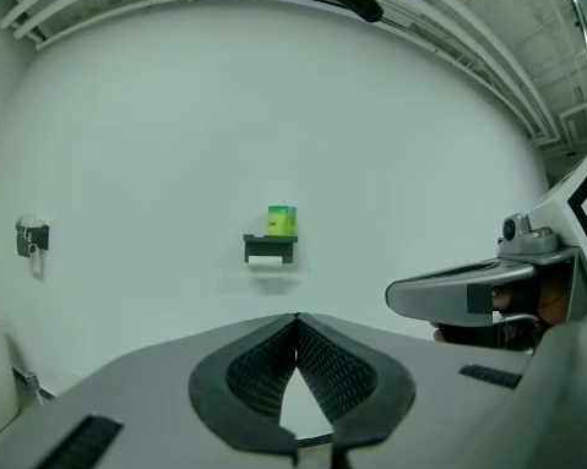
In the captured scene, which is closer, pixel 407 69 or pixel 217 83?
pixel 217 83

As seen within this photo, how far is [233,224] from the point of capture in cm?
62.2

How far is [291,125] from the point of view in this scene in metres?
0.66

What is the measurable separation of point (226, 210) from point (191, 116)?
15.94 inches

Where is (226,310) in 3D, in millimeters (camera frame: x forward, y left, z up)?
(615, 236, -270)

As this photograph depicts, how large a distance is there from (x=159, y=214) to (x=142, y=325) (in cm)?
42.1

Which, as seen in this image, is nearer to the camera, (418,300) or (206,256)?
(418,300)

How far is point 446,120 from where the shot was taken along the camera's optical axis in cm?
83.6

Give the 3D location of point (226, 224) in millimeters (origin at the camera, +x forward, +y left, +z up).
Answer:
(617, 232, 32)

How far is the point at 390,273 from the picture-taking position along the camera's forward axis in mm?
733

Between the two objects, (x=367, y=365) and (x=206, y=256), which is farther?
(x=206, y=256)

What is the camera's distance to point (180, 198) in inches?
23.08

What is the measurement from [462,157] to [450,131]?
18.0 cm

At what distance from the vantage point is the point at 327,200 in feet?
2.24

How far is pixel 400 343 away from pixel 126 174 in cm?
86.9

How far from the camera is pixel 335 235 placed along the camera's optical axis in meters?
0.69

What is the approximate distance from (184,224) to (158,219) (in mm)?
101

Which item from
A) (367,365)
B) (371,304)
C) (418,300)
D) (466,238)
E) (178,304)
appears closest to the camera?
(367,365)

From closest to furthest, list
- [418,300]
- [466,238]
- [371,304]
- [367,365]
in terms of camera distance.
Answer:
1. [367,365]
2. [418,300]
3. [371,304]
4. [466,238]

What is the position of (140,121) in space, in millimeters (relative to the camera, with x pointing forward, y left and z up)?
(546, 626, 443)

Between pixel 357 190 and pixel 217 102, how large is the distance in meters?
0.67

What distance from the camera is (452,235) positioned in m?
0.82

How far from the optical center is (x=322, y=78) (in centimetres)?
68.5
